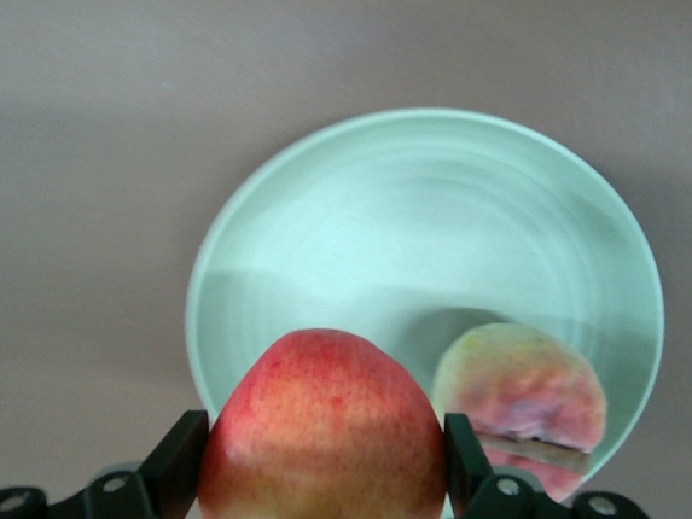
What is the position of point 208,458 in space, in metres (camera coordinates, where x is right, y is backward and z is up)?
(-0.039, -0.133, -0.056)

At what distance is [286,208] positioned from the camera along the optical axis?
0.224 meters

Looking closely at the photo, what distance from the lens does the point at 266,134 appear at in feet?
0.747

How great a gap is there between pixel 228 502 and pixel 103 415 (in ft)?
0.669

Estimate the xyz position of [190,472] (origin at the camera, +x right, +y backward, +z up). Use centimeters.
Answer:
(-4.5, -13.6, -6.2)

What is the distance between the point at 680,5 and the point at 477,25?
0.087 metres

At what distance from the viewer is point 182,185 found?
0.239m

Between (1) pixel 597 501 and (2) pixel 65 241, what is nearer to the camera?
(1) pixel 597 501

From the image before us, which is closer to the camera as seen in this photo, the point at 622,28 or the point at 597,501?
the point at 597,501

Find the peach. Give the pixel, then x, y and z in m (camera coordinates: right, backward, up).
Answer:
(522, 407), at (0.071, -0.185, -0.059)

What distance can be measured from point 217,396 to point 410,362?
0.336 ft

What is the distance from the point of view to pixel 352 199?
0.226 m

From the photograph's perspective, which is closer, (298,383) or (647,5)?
(298,383)

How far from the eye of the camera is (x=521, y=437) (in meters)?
0.188

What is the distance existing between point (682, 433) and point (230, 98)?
0.987 feet

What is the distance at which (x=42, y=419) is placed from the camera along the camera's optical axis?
289mm

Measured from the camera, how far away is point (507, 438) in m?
0.189

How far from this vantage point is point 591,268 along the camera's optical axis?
222 mm
